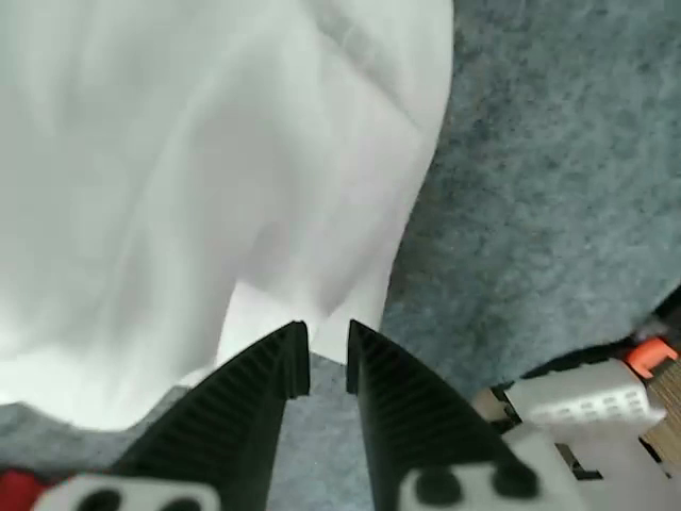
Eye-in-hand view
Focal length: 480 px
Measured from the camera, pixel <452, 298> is 17cm away.
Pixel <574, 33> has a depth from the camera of 12cm.
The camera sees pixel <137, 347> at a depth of 15cm.
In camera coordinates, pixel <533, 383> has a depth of 21cm.
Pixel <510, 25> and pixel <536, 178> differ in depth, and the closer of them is pixel <510, 25>.
